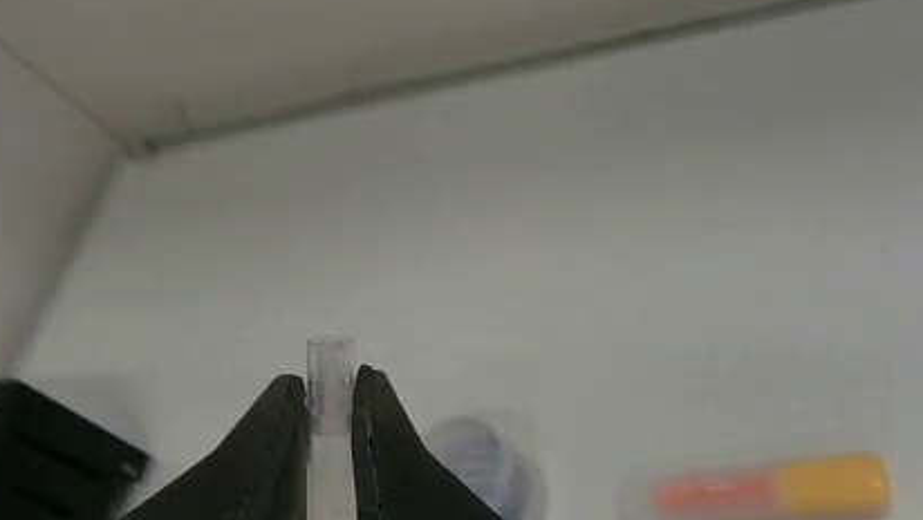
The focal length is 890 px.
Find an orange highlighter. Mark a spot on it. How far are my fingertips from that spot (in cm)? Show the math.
Where the fingertips would meet: pixel (334, 392), depth ≈ 14.9 cm
Orange highlighter: pixel (841, 485), depth ≈ 37.8 cm
Ahead = object depth - fingertip depth = 37.8 - 14.9 = 22.9 cm
Right of the fingertips ≈ 21.0 cm
Down from the fingertips ≈ 7.0 cm
Total distance = √(ahead² + right² + down²) = √(22.9² + 21.0² + 7.0²) = 31.8 cm
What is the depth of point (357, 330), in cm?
61.2
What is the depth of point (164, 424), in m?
0.67
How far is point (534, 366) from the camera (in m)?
0.52
